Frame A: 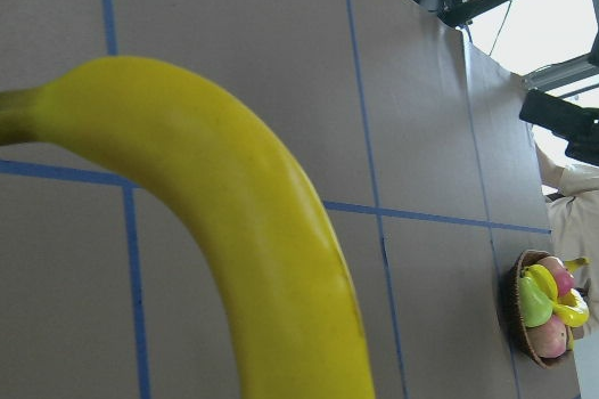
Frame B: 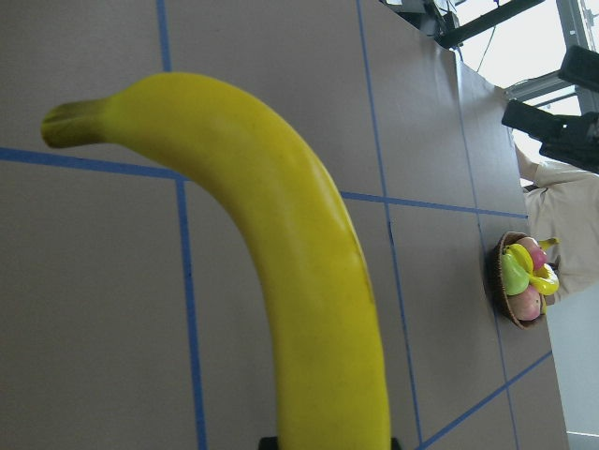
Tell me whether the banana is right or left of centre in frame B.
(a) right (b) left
b
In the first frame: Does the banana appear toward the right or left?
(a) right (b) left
b
